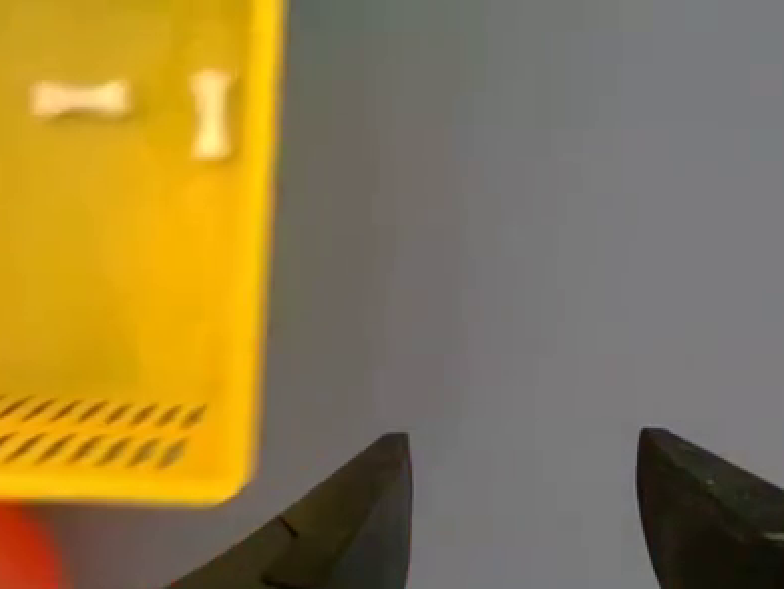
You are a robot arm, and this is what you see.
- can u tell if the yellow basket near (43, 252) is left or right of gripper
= left
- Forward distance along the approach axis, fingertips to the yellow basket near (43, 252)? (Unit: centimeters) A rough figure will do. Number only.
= 10
